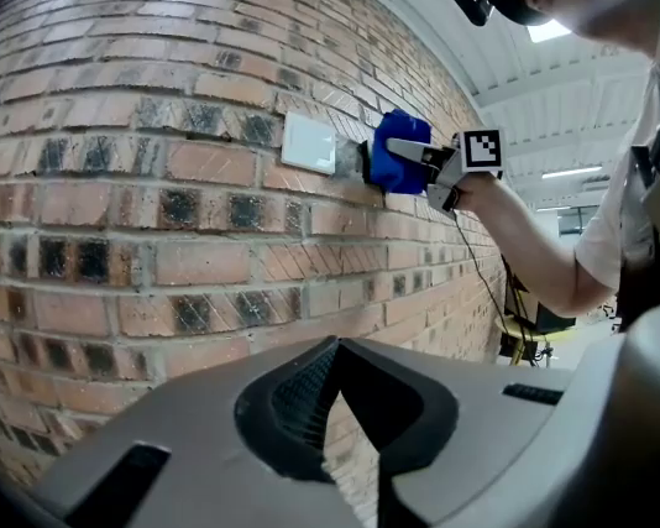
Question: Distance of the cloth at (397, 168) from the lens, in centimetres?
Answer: 28.2 cm

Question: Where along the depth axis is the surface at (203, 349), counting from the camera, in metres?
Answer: 0.196 m

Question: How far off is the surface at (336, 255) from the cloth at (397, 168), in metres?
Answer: 0.181 m

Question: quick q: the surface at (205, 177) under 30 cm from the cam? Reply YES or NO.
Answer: YES

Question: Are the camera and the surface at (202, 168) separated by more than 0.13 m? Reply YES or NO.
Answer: YES

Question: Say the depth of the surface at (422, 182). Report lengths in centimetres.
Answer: 29.4 cm

